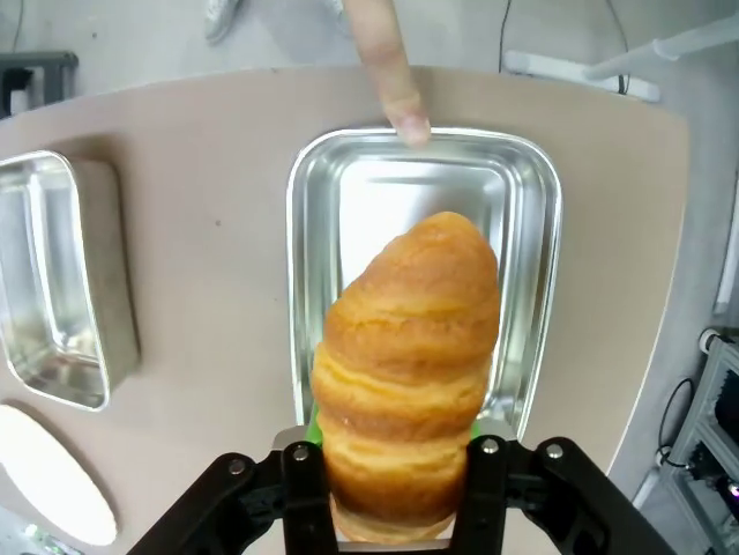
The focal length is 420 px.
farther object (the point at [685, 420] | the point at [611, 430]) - The point at [685, 420]
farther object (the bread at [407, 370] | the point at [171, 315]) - The point at [171, 315]
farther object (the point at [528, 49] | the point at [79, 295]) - The point at [528, 49]
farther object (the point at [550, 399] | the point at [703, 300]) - The point at [703, 300]
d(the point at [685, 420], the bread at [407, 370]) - 66.8in
